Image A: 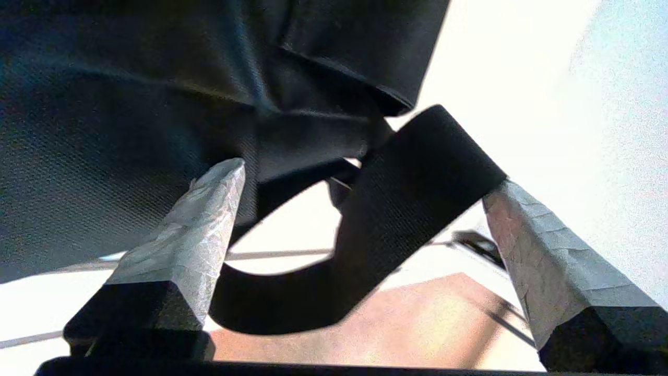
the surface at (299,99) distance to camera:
158 millimetres.
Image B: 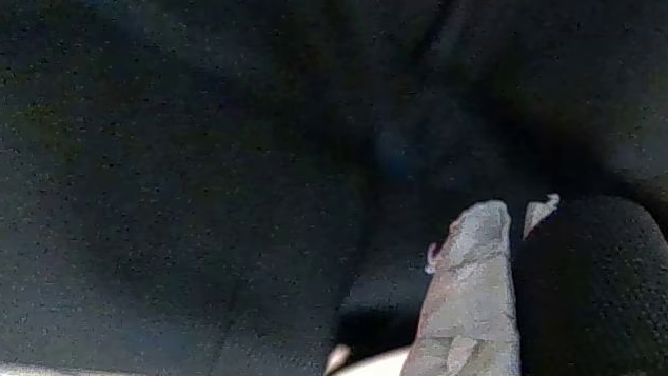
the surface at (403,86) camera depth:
169 millimetres.
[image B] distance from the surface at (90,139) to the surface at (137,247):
27 millimetres.
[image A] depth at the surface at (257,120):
155 millimetres.
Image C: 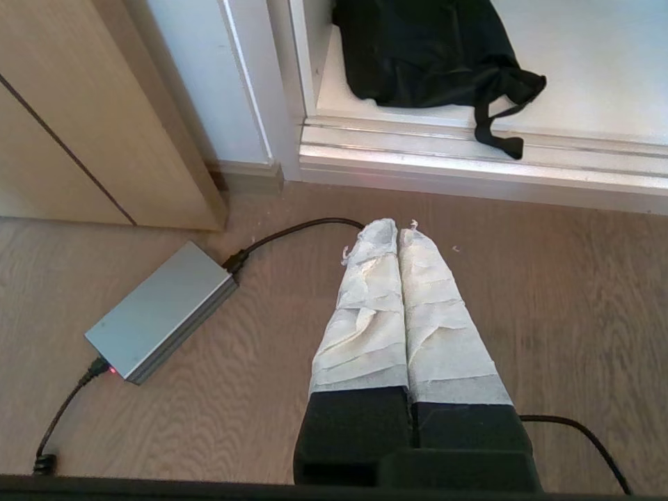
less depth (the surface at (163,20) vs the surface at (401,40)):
The surface at (163,20).
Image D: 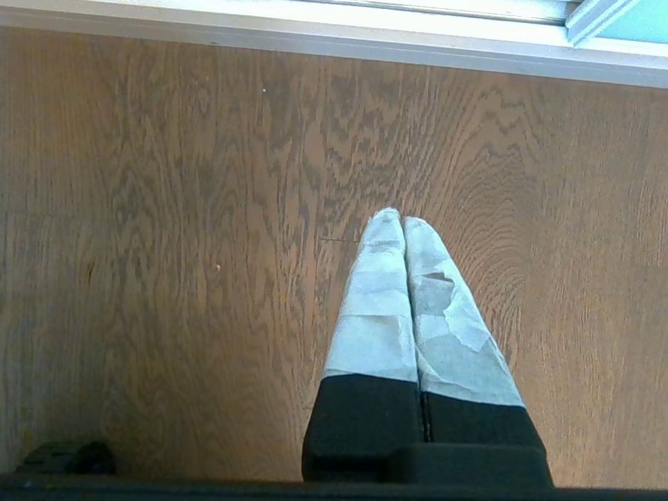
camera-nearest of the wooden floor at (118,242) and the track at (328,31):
The track.
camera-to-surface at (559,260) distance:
568 millimetres.
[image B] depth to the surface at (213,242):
178 millimetres.
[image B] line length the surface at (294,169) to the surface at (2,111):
64 millimetres.
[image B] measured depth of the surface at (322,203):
180 millimetres.
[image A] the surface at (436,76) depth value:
319 millimetres.
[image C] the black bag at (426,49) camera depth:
811 millimetres.
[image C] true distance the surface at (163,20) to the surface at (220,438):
578 millimetres.
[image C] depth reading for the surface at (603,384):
684 millimetres.
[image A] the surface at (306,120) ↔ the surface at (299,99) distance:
11 millimetres.
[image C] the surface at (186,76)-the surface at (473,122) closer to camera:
The surface at (186,76).
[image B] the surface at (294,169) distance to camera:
178 millimetres.
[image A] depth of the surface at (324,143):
172 millimetres.
